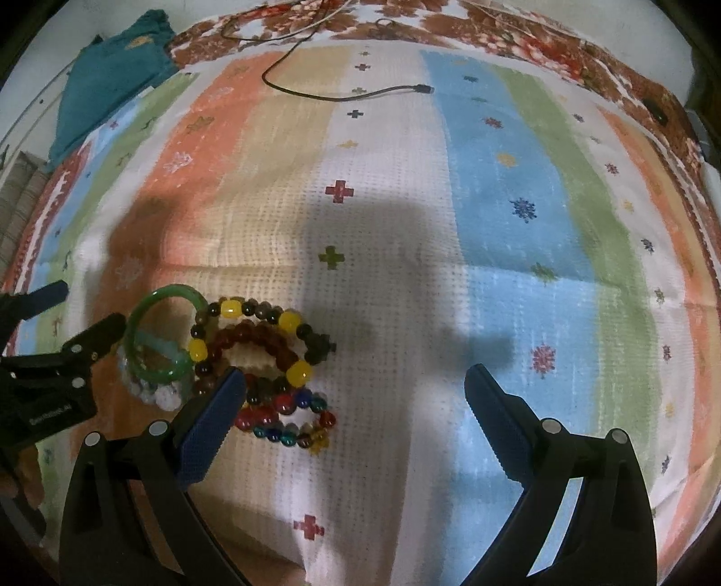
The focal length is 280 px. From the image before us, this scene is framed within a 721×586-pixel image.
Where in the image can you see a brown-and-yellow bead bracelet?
[289, 322]

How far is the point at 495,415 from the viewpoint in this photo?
0.080 metres

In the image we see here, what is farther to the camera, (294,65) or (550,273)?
(294,65)

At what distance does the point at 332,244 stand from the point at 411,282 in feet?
0.184

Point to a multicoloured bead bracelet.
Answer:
(289,419)

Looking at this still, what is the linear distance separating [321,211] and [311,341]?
0.091m

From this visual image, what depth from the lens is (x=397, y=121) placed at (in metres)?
0.221

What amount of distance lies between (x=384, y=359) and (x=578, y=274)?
159 millimetres

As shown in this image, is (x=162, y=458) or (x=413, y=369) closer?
(x=162, y=458)

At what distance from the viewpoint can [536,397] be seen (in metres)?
0.137

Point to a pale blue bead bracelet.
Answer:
(162, 397)

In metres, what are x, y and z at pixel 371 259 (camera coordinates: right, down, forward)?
(0.008, -0.022, 0.170)

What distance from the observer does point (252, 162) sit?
21.2 cm

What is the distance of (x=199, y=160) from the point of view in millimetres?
221

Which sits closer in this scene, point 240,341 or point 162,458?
point 162,458

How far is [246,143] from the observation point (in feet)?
0.731

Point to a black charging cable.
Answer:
[342,99]

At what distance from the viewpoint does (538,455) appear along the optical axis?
0.055m

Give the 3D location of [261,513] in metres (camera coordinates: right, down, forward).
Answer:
(-0.060, 0.133, 0.122)

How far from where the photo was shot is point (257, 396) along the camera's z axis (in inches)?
5.37

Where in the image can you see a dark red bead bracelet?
(253, 336)

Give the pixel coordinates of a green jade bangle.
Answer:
(156,298)

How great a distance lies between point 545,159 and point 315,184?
0.224 meters
